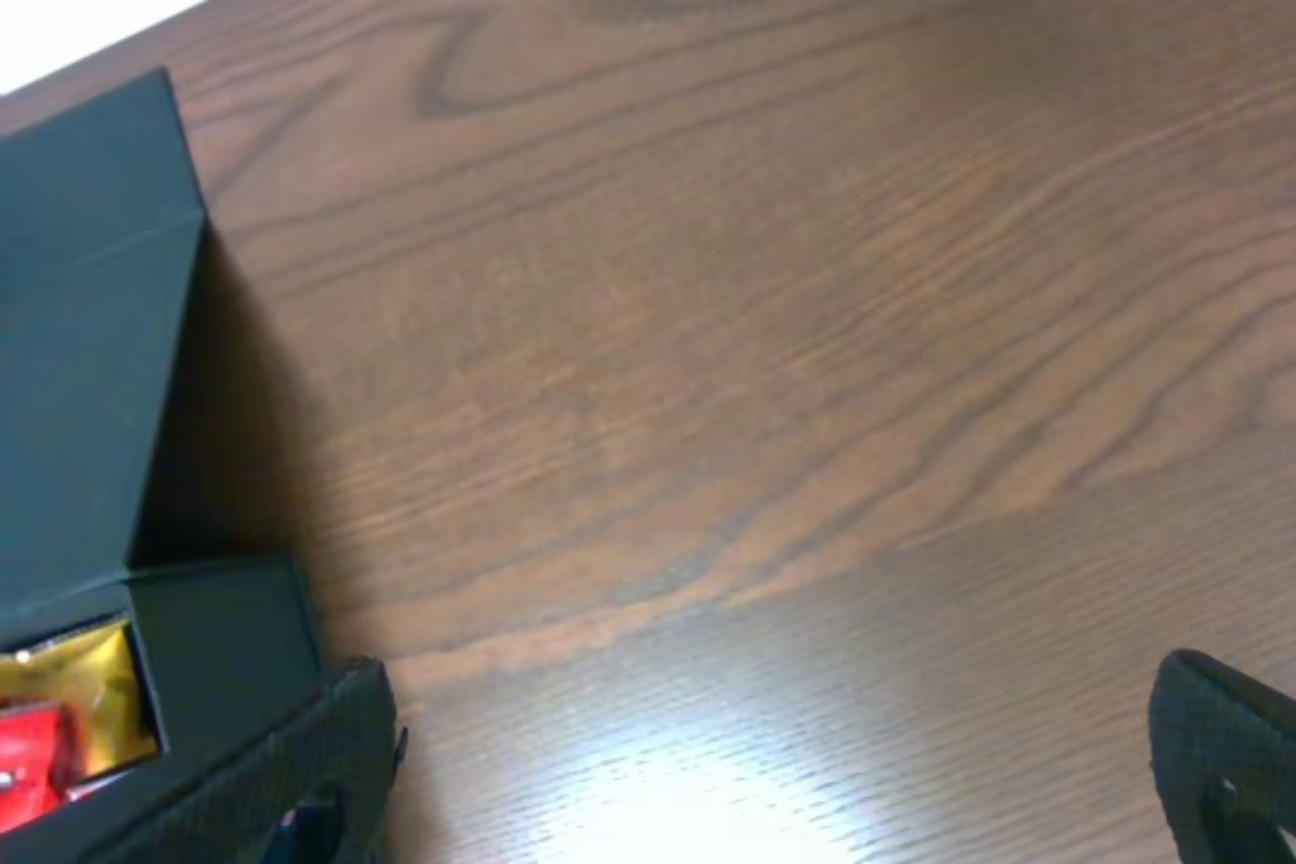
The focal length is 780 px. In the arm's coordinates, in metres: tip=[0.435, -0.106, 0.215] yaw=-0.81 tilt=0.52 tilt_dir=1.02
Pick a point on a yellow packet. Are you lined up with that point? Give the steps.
Yellow packet: at (78, 673)
Spot straight below the gripper: (841, 554)
Error right in the image ≈ -0.325 m
Error up in the image ≈ -0.056 m
Image right, in the arm's axes = (cos(yaw), sin(yaw)) = (cos(-0.81), sin(-0.81)) = (0.689, -0.724)
Image up, in the arm's axes = (-sin(yaw), cos(yaw)) = (0.724, 0.689)
Move = error right × image right + error up × image up = -0.325 × (0.689, -0.724) + (-0.056) × (0.724, 0.689) = (-0.264, 0.197) m
Goal = tip + move = (0.435, -0.106) + (-0.264, 0.197) = (0.171, 0.091) m
Length of the move = √((-0.264)² + 0.197²) = 0.329 m
Lined up (within 0.02 m)? 0.329 ≥ 0.02, so no
